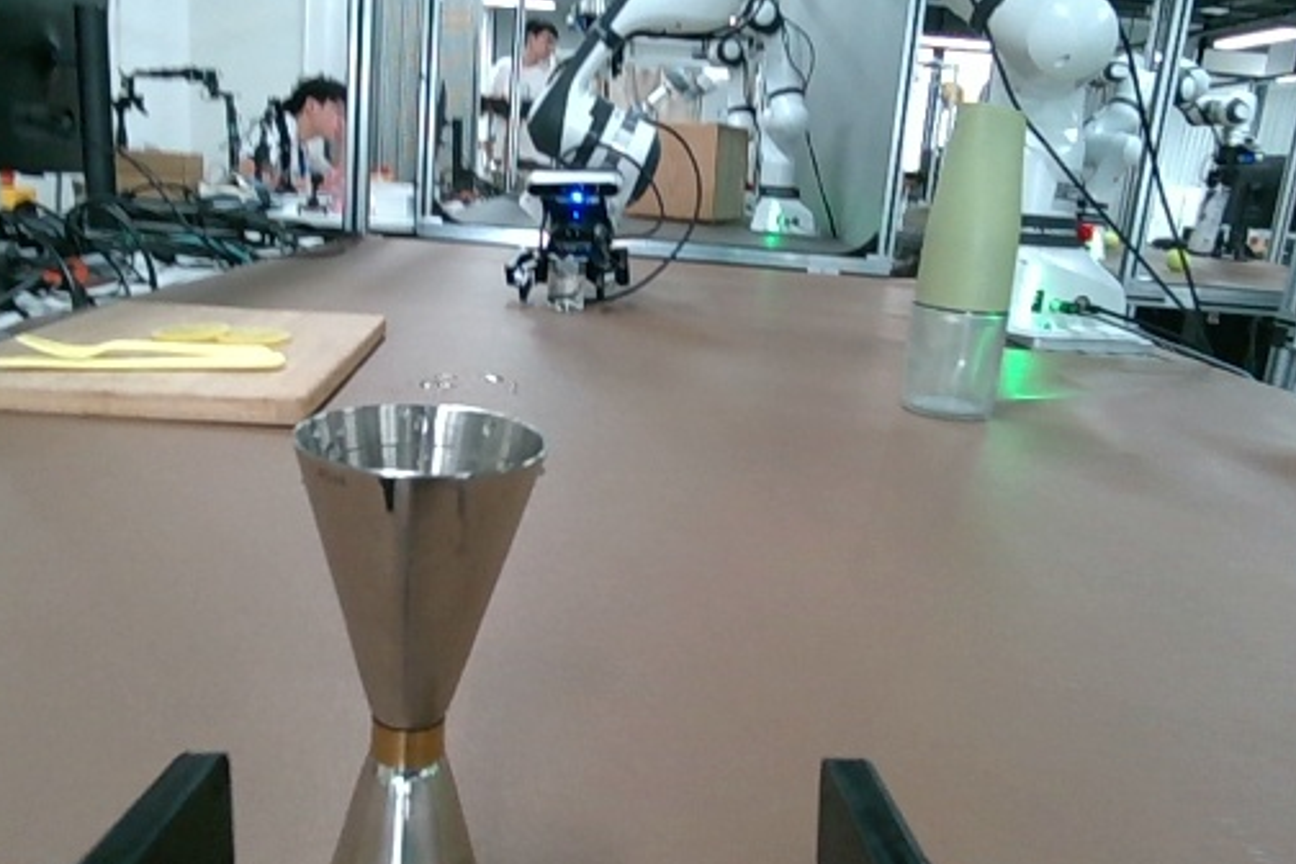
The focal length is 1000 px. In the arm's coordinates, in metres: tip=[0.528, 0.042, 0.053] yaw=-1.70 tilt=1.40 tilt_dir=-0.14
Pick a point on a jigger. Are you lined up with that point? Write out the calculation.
Jigger: at (407, 675)
Going straight down, the gripper lands: below the image
Error right in the image ~ -0.025 m
Error up in the image ~ 0.027 m
Image right, in the arm's axes = (cos(yaw), sin(yaw)) = (cos(-1.70), sin(-1.70)) = (-0.129, -0.992)
Image up, in the arm's axes = (-sin(yaw), cos(yaw)) = (0.992, -0.129)
Move = error right * image right + error up * image up = -0.025 * (-0.129, -0.992) + 0.027 * (0.992, -0.129) = (0.030, 0.021) m
Target = tip + move = (0.528, 0.042) + (0.030, 0.021) = (0.558, 0.063) m
Distance to move = sqrt(0.030**2 + 0.021**2) = 0.037 m
Lined up (within 0.02 m)? 0.037 >= 0.02, so no
